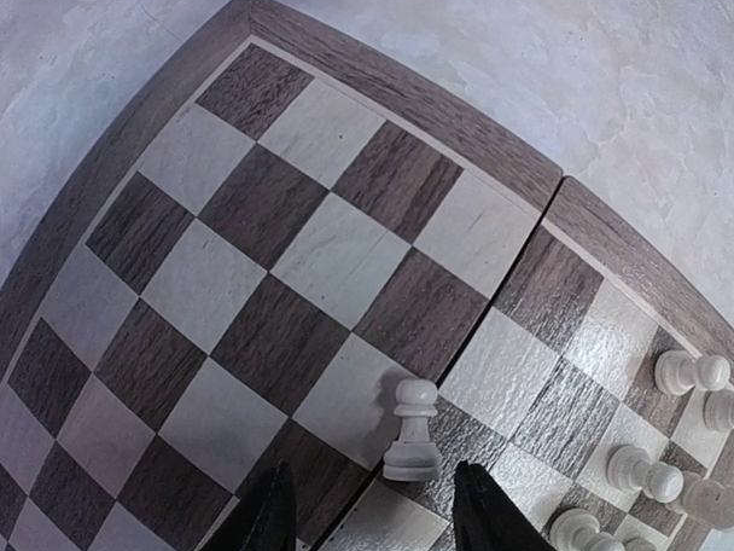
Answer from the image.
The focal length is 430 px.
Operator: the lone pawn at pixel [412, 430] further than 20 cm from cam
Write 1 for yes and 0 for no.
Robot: 0
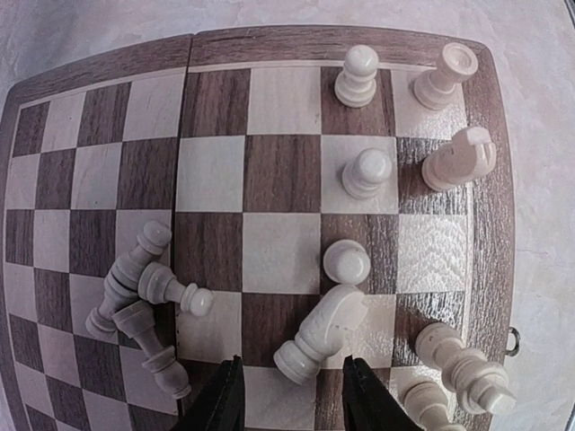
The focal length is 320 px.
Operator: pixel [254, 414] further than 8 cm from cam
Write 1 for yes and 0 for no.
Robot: 1
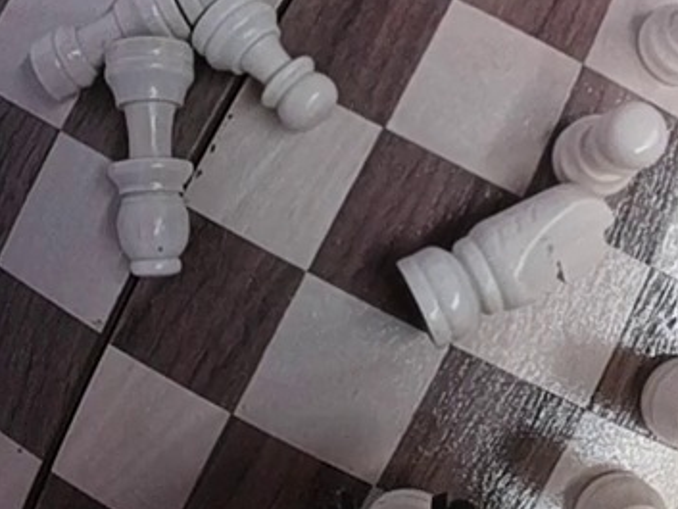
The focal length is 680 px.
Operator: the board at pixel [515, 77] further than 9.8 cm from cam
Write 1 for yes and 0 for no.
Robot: 1
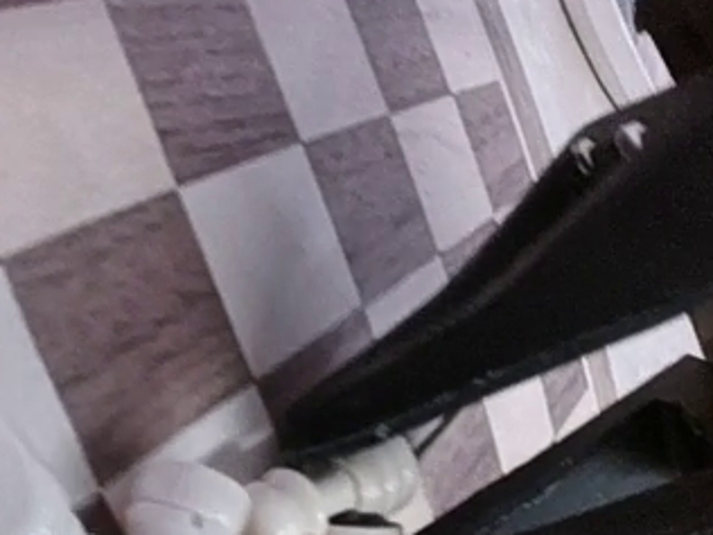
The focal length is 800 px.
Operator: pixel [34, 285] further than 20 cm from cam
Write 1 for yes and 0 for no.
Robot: 0
